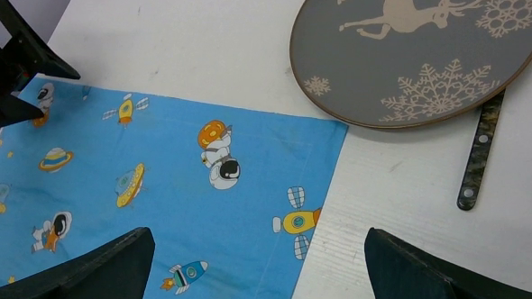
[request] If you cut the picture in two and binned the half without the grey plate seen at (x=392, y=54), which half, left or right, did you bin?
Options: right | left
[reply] left
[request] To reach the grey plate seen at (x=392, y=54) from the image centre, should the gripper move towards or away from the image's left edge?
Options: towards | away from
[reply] away from
